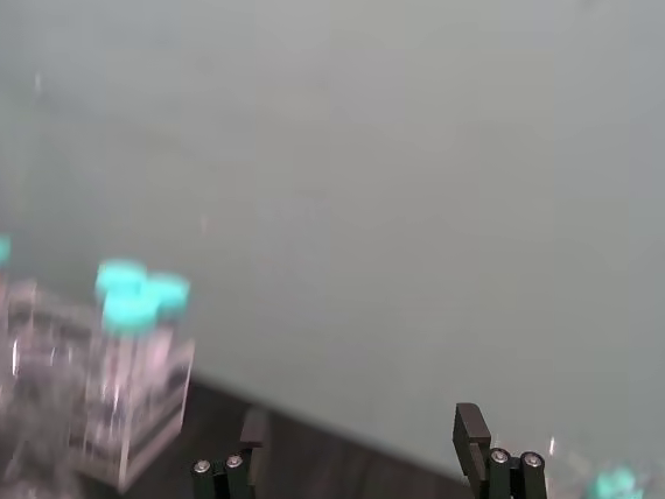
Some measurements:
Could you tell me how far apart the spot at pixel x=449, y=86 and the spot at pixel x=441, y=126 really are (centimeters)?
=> That's roughly 5 centimeters.
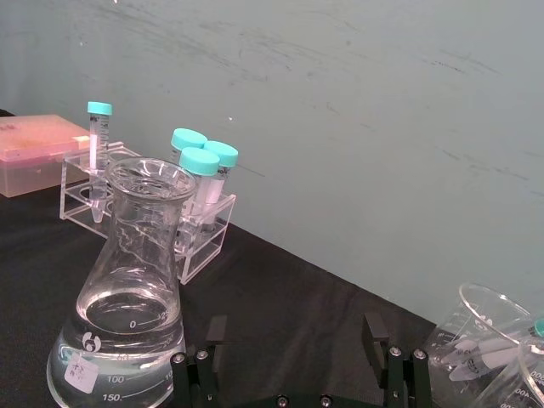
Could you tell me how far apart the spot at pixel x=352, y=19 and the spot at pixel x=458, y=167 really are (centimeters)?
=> That's roughly 32 centimeters.
